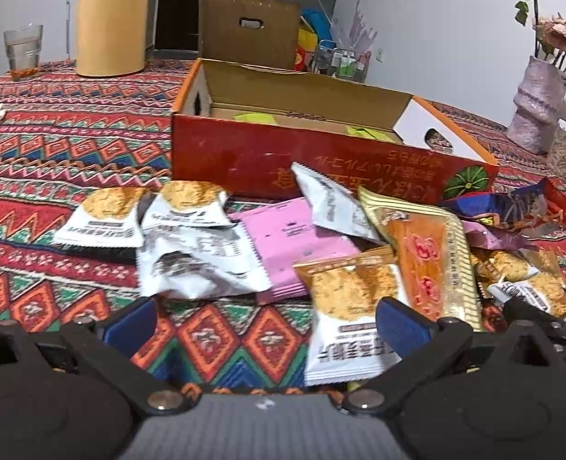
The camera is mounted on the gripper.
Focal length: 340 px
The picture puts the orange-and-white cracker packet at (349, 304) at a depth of 178 mm.
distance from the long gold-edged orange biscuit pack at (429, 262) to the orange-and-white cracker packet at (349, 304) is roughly 75 mm
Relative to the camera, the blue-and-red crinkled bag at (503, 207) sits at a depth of 230 mm.
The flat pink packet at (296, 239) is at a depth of 221 mm.
